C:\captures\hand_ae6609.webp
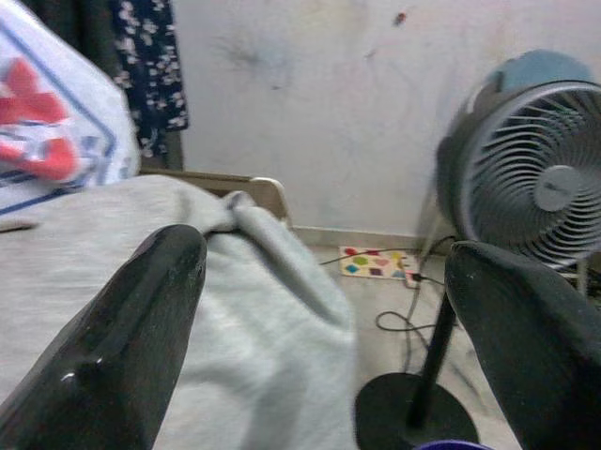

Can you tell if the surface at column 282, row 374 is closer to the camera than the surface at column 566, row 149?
yes
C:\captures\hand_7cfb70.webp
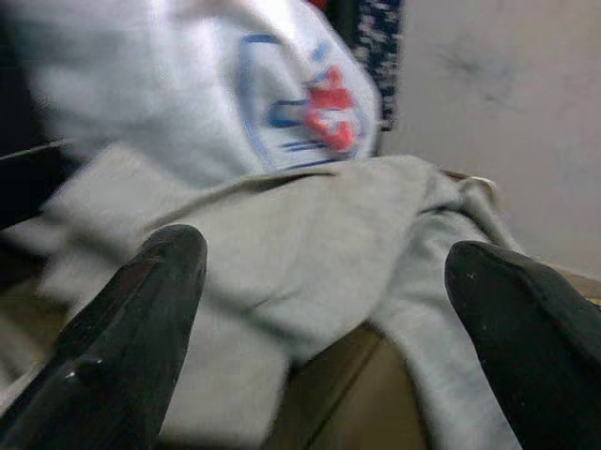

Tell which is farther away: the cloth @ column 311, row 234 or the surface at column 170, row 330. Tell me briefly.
My answer is the cloth @ column 311, row 234.
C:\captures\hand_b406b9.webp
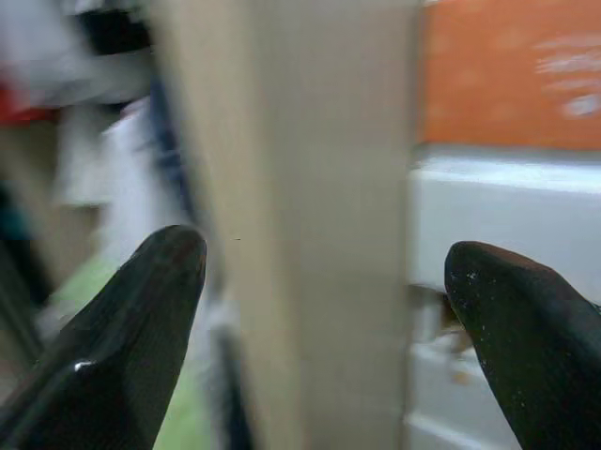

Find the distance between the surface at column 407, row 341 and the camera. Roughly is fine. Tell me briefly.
Roughly 21 inches from the viewpoint.
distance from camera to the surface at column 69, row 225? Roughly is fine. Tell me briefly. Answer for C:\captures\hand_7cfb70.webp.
Looks like 6 inches.
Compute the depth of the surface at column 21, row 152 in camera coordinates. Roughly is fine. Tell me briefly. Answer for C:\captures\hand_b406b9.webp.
That's 32 inches.
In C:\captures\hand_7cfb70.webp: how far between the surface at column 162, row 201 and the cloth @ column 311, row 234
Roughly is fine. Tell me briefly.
Around 3 inches, point to point.
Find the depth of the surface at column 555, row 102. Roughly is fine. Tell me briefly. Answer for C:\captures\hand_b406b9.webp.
The depth is 13 inches.
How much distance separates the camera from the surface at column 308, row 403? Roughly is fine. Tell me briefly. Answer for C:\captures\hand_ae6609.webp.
About 7 inches from the camera.
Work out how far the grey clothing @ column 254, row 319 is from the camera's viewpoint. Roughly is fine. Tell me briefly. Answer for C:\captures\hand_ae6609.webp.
About 7 inches.
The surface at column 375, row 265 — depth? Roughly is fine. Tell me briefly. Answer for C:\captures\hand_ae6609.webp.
It's about 56 inches away.
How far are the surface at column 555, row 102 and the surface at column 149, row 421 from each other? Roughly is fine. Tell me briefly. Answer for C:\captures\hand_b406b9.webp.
Roughly 15 inches.
